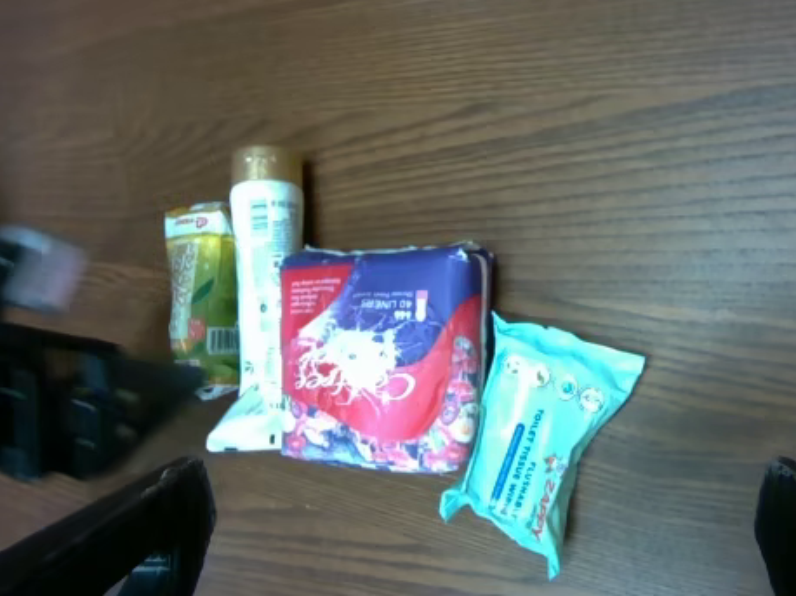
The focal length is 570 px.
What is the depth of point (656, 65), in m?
0.32
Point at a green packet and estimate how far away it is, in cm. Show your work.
Position in the image: (199, 225)
Opposite edges: (199, 204), (206, 398)
Apparent size = √((206 - 199)² + (398 - 204)²) = 194 px
Physical size ≈ 13.8 cm
Distance = focal length · physical size / apparent size = 570 · 13.8 / 194 = 40.5 cm
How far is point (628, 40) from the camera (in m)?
0.32
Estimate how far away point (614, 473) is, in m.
0.31
